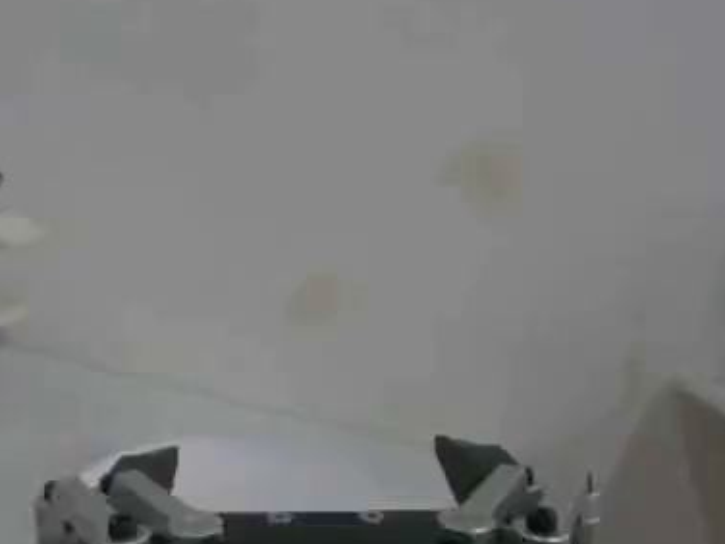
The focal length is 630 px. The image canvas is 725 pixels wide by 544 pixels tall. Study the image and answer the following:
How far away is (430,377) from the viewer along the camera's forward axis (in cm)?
72.2

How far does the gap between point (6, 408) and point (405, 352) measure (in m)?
0.419

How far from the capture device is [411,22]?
2.215ft

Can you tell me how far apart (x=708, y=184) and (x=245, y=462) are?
55.8cm

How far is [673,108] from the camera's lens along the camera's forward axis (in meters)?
0.701

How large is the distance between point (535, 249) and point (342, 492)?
1.104ft

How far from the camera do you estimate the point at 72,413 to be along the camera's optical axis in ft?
1.879

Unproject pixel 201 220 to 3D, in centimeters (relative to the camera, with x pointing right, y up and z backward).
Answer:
(-18.1, 5.7, -68.9)

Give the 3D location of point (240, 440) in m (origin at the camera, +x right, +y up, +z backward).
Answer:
(-0.121, -0.166, -0.603)

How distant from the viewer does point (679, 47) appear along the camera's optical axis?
0.694m

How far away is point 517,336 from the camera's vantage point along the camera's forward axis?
72.2 cm

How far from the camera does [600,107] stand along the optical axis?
2.285ft

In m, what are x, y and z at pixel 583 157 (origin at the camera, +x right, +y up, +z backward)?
(0.228, 0.119, -0.702)

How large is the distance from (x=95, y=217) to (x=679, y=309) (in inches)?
25.76

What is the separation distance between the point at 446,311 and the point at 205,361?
279 mm

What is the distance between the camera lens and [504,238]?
2.321ft

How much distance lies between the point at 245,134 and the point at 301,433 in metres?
0.328

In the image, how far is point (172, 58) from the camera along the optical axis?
0.668 m
